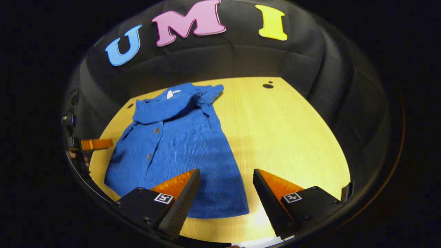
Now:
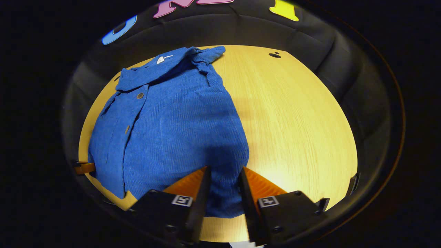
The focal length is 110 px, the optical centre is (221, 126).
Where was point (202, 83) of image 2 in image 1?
[205, 124]
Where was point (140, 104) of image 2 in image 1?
[157, 137]
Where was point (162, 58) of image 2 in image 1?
[170, 92]
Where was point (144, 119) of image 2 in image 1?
[162, 150]
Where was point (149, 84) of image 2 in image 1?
[163, 121]
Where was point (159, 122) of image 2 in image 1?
[174, 154]
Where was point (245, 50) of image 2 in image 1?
[242, 85]
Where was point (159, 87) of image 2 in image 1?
[172, 125]
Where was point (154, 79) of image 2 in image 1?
[167, 118]
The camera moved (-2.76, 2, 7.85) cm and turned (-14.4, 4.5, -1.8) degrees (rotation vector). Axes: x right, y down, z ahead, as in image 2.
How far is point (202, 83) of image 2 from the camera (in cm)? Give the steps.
In image 1: (205, 124)
Lens distortion: too large to triangulate
Depth by eye ≈ 22.6 cm
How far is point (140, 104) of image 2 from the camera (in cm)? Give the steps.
In image 1: (157, 137)
Lens distortion: too large to triangulate
Depth by eye ≈ 20.5 cm
